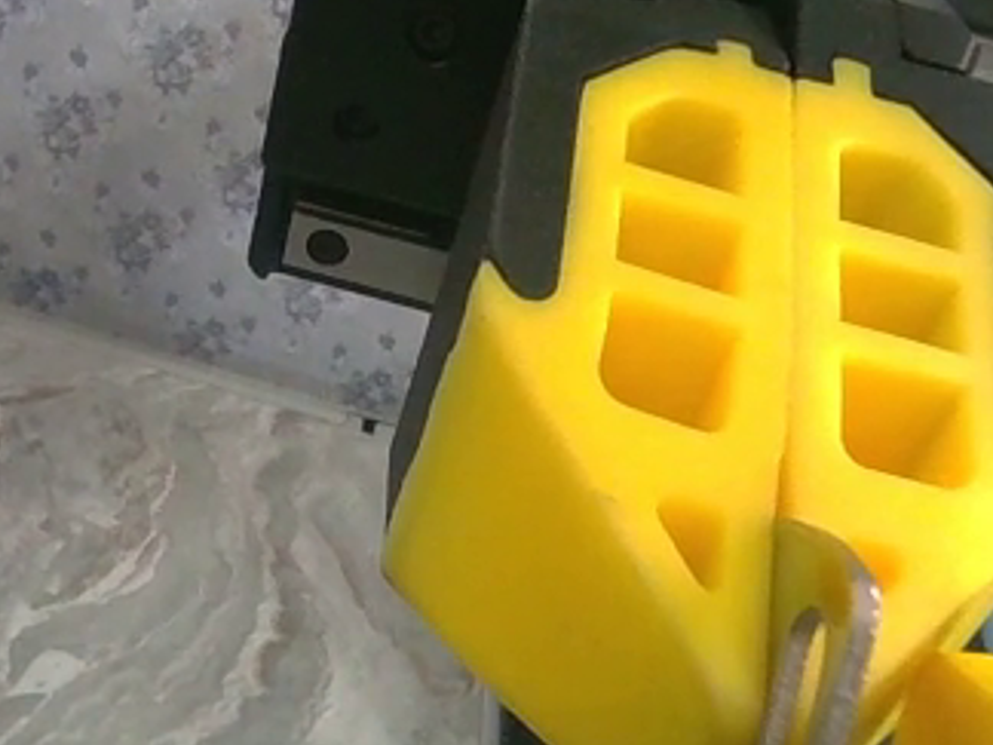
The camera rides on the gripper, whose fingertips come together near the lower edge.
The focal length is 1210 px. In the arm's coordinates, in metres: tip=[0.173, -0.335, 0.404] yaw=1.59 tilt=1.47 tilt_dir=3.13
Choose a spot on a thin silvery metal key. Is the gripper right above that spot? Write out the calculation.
Thin silvery metal key: pixel (816, 651)
Where the gripper would land: below the picture
Gap right in the picture ≈ 0.025 m
Gap up in the picture ≈ -0.008 m (measured parallel to the ground, though from here the point appears above the landing spot)
Picture right, in the arm's axes = (cos(yaw), sin(yaw)) = (cos(1.59), sin(1.59)) = (-0.019, 1.000)
Picture up, in the arm's axes = (-sin(yaw), cos(yaw)) = (-1.000, -0.019)
Move = gap right * picture right + gap up * picture up = 0.025 * (-0.019, 1.000) + (-0.008) * (-1.000, -0.019) = (0.008, 0.025) m
Goal = tip + move = (0.173, -0.335) + (0.008, 0.025) = (0.181, -0.310) m
Length of the move = sqrt(0.008^2 + 0.025^2) = 0.026 m
Lined up (within 0.02 m)? 0.026 >= 0.02, so no
